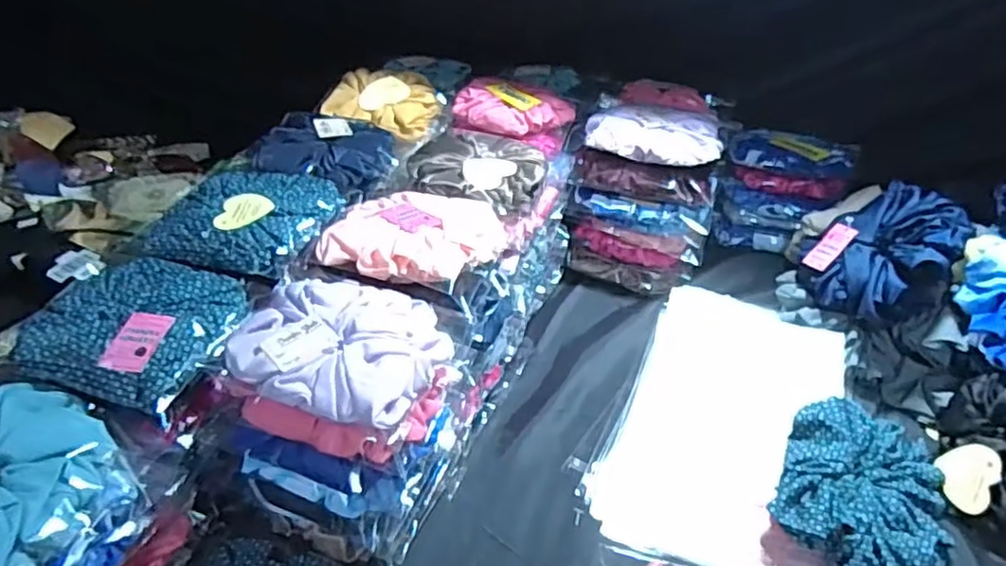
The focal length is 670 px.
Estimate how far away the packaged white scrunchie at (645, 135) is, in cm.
64.2
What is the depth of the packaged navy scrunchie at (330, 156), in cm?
61.7
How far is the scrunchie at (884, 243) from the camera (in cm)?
57.3
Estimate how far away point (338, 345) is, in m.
0.41
